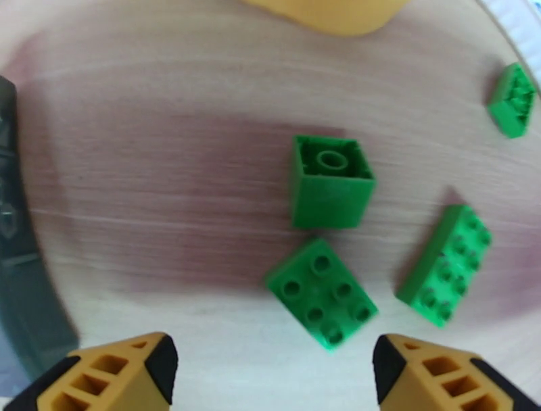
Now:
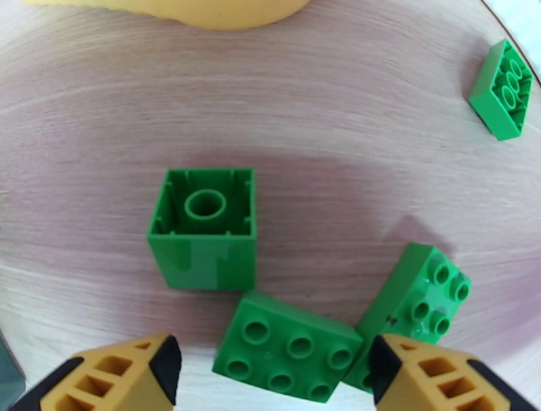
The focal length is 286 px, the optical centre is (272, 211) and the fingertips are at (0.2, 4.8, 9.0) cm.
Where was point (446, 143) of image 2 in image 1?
[473, 137]
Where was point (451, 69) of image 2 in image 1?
[476, 83]
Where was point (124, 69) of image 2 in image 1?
[241, 48]
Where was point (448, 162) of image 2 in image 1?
[474, 150]
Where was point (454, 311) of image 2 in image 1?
[482, 255]
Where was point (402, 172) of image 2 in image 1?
[445, 154]
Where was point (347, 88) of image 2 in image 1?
[409, 90]
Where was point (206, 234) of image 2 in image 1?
[343, 176]
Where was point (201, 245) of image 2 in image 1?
[338, 180]
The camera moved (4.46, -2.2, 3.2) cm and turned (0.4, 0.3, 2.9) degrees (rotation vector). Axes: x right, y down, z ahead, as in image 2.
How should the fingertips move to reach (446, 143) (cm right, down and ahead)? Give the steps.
In image 1: (473, 137)
Lens distortion: too large to triangulate
Depth ≈ 11.5 cm
Right of the camera ≈ 8.4 cm
Down from the camera ≈ -3.3 cm
Offset = (right, down, depth) - fingertips = (8.4, -3.3, 11.5) - (0.2, 4.8, 9.0) = (8.2, -8.1, 2.5) cm
Between the fingers? no
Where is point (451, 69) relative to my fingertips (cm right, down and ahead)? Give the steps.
In image 1: (476, 83)
Lens distortion: too large to triangulate
Depth ≈ 11.5 cm
Right of the camera ≈ 9.7 cm
Down from the camera ≈ -7.7 cm
Offset = (right, down, depth) - fingertips = (9.7, -7.7, 11.5) - (0.2, 4.8, 9.0) = (9.5, -12.5, 2.5) cm
Between the fingers? no
